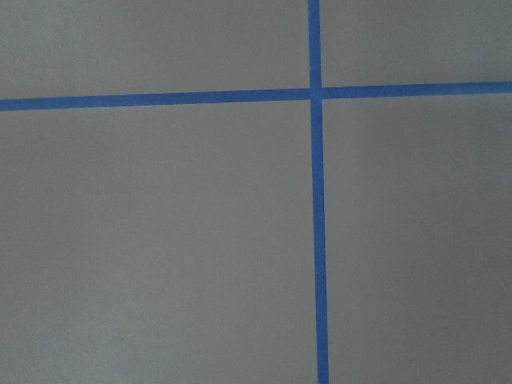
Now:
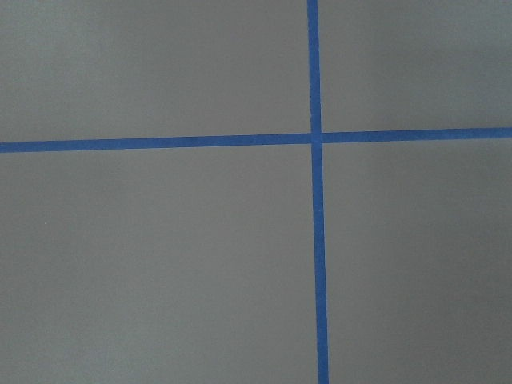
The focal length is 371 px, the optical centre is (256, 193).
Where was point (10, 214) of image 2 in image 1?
out of view
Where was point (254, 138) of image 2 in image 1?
[250, 94]
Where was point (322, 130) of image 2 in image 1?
[322, 85]
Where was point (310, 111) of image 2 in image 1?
[309, 64]
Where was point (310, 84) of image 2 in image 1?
[309, 35]
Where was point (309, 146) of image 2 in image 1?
[308, 102]
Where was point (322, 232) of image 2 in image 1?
[321, 192]
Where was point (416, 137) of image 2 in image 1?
[420, 91]
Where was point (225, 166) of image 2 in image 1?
[219, 123]
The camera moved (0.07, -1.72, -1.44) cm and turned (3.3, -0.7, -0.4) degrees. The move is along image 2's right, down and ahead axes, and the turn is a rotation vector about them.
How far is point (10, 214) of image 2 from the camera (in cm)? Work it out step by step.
In image 1: out of view, so can't triangulate
Depth: about 35.5 cm
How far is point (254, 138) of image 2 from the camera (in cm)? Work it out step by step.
In image 1: (250, 94)
Lens distortion: small
Without the rotation = (250, 94) rotated by (-3.3, 0.7, 0.4) degrees = (255, 117)
Shift in y = 117 - 138 = -21 px
Pixels from centre = 117 - 193 = -76 px
Depth = (focal length * move down - pixels from centre * move ahead) / shift = (371 * (-1.72) - (-76) * (-1.44)) / (-21) = (-638.12 - 109.44) / (-21) = -747.56 / (-21) = 35.6 cm
